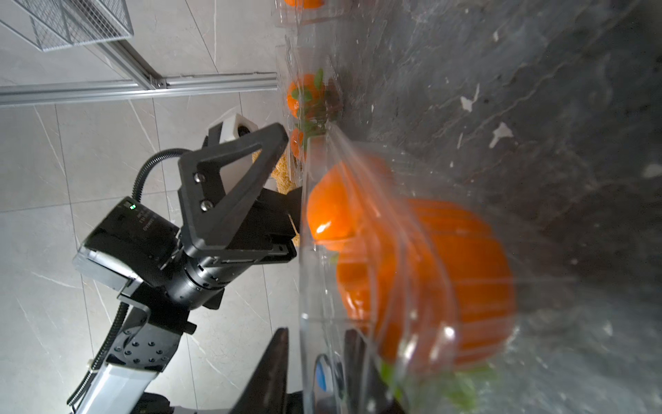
(1) Vertical misalignment, gripper frame, to the orange near (304, 87): how much and which way in cm? No need to be exact. Count up as positive.
Solution: +8
(2) State the lateral offset of the orange near (304, 87) with respect to the gripper tips. (Unit: cm) No need to be exact. Use signs: + is right.
Solution: -2
(3) how far away is the orange near (304, 87) from the camera in this shot
(Unit: cm) No need to be exact.
Solution: 31
